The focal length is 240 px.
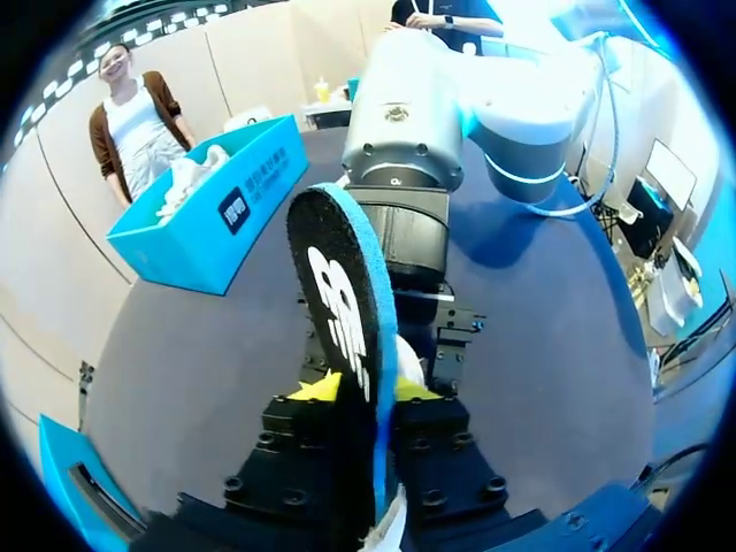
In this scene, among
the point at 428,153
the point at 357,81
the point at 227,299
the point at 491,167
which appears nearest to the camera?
the point at 428,153

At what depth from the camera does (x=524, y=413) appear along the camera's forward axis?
0.174m

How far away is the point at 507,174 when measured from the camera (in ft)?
0.657

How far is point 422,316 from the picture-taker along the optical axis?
15.6 centimetres

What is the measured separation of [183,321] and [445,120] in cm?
40.6

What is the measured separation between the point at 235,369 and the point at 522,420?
31.3 cm

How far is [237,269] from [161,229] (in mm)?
144

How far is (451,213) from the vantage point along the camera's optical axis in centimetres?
35.4

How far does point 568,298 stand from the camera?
238 millimetres

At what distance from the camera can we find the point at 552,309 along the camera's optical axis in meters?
0.234

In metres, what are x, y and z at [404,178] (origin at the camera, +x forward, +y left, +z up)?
(0.147, -0.025, 0.067)

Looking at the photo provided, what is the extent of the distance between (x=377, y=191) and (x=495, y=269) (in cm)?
21.4

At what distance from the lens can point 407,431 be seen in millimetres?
71

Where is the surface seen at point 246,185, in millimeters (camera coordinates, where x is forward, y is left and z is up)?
(325, 185, 149)

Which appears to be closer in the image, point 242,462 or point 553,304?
point 242,462

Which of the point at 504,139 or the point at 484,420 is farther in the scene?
the point at 484,420

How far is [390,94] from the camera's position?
139 mm

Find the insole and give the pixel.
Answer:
(346,277)
